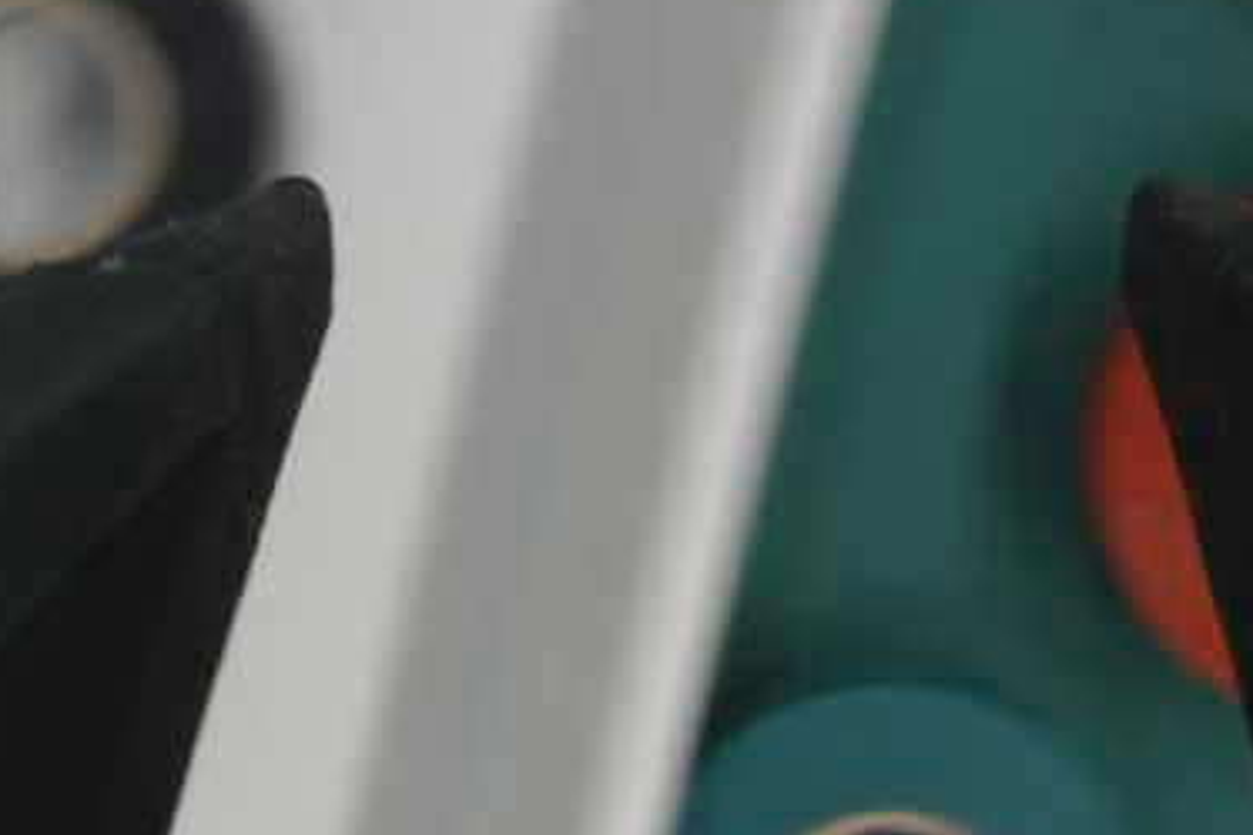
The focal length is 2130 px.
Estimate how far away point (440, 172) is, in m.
0.301
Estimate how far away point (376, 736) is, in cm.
30.2
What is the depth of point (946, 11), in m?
0.302
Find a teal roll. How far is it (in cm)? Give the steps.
Position in the image: (859, 779)
Edge pixels: (698, 779), (1093, 779)
Size in the image = 1093 - 698 = 395 px
Real size ≈ 5.3 cm
Depth = focal length * real size / size in the image = 2130 * 5.3 / 395 = 28.6 cm
